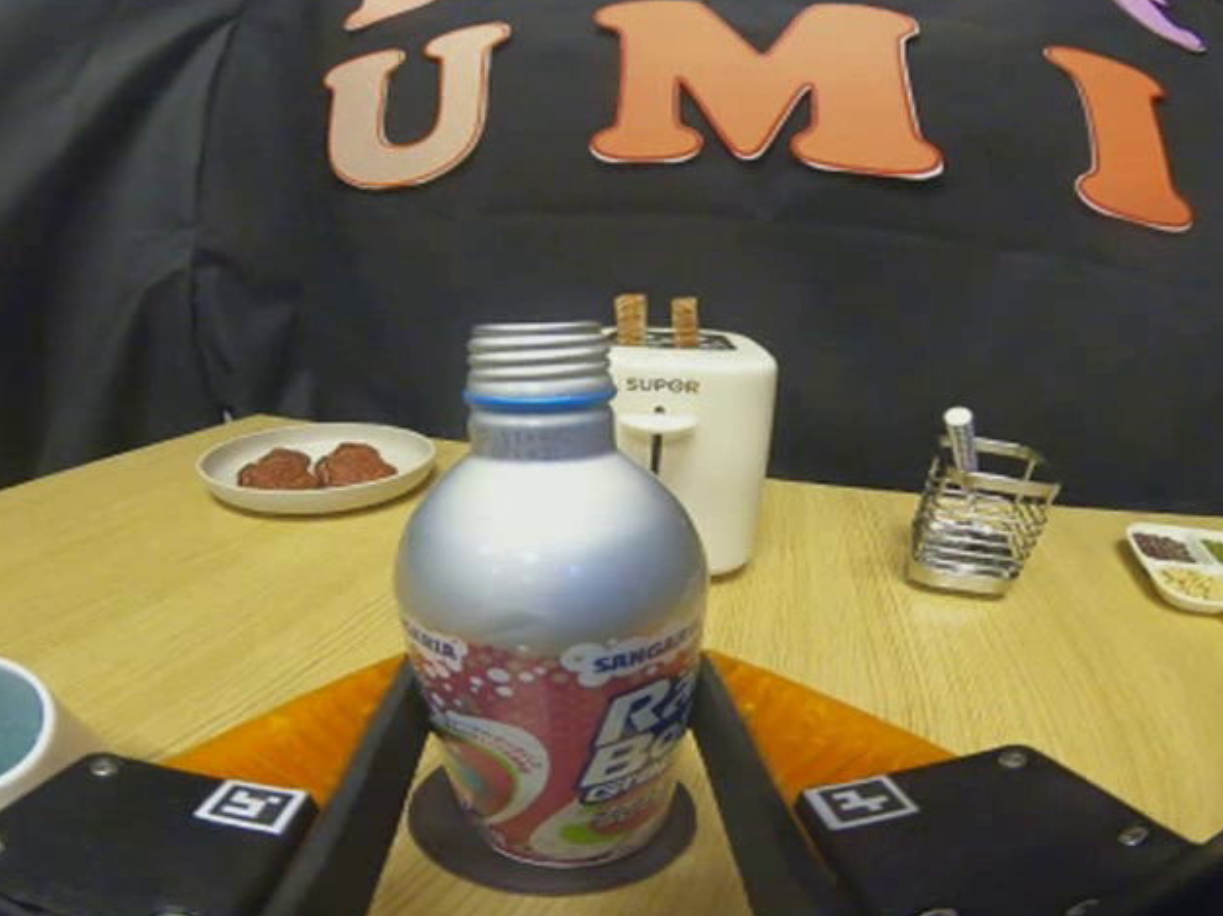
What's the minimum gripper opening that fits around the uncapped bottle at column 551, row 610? roughly 58 mm
